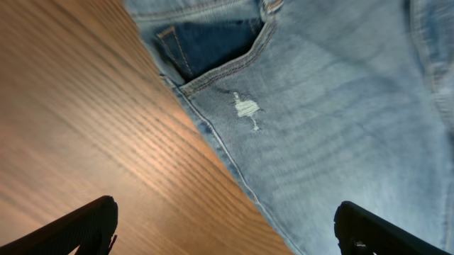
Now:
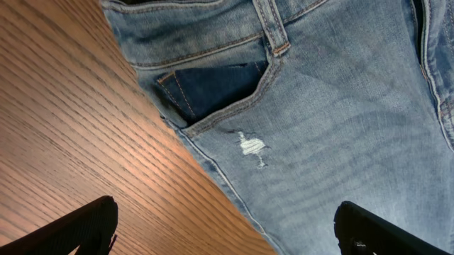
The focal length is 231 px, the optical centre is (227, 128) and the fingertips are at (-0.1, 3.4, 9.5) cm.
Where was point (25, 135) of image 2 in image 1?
[45, 120]
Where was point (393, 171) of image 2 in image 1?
[385, 144]
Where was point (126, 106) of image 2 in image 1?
[136, 92]
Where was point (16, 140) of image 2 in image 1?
[37, 124]
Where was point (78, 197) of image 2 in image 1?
[91, 178]
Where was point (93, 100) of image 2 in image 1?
[107, 87]
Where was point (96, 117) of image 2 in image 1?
[108, 103]
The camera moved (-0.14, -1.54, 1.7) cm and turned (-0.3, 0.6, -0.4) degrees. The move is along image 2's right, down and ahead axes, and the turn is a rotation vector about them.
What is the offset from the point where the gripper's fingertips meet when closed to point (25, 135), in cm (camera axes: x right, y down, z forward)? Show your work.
In image 1: (45, 120)
Lens distortion: small
Corrected for the turn = (45, 120) rotated by (0.3, -0.6, 0.4) degrees = (41, 117)
Disparity in y = 117 − 135 = -18 px
Pixels from centre = 117 − 128 = -11 px
Depth = (focal length × move down − pixels from centre × move ahead) / disparity = (231 × (-1.54) − (-11) × 1.7) / (-18) = (-355.74 − (-18.7)) / (-18) = -337.04 / (-18) = 18.7 cm
Right of the camera ≈ -16.6 cm
Down from the camera ≈ 0.6 cm
Offset = (right, down, depth) − fingertips = (-16.6, 0.6, 18.7) − (-0.1, 3.4, 9.5) = (-16.5, -2.8, 9.2) cm
Between the fingers? no
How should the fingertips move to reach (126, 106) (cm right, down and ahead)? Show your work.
In image 1: (136, 92)
Lens distortion: small
Corrected for the turn = (136, 92) rotated by (0.3, -0.6, 0.4) degrees = (133, 90)
Disparity in y = 90 − 106 = -16 px
Pixels from centre = 90 − 128 = -38 px
Depth = (focal length × move down − pixels from centre × move ahead) / disparity = (231 × (-1.54) − (-38) × 1.7) / (-16) = (-355.74 − (-64.6)) / (-16) = -291.14 / (-16) = 18.2 cm
Right of the camera = (x − centre x) × depth / focal length = (126 − 227) × 18.2 / 231 = -8.0 cm
Down from the camera = (y − centre y) × depth / focal length = (106 − 128) × 18.2 / 231 = -1.7 cm
Offset = (right, down, depth) − fingertips = (-8.0, -1.7, 18.2) − (-0.1, 3.4, 9.5) = (-7.9, -5.1, 8.7) cm
Between the fingers? no
